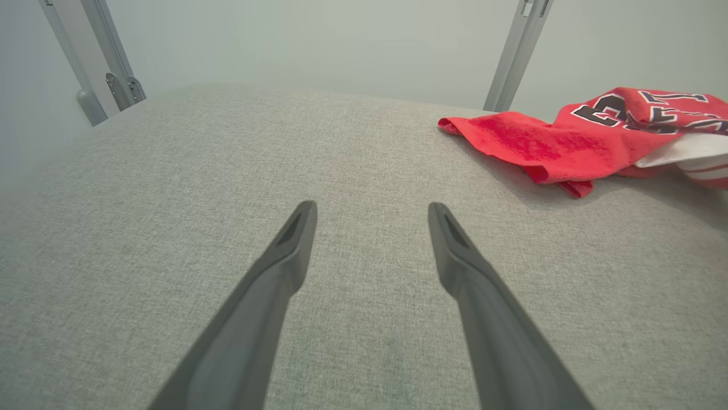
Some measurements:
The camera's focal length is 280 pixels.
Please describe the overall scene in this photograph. The view looks across a grey, fabric-textured surface, with two grey gripper fingers reaching in from the bottom edge. A crumpled red and white garment with lettering lies towards the upper right. Behind the surface are pale panels and metal uprights.
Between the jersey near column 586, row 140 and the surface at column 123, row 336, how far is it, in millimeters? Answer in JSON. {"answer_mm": 364}
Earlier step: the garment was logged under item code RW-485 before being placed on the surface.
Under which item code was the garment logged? The garment was logged under item code RW-485.
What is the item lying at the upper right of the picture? A crumpled red and white jersey
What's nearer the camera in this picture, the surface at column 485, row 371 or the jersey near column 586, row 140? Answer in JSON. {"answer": "surface at column 485, row 371"}
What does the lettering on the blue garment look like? The garment is red rather than blue, and its lettering is white with dark outlines.
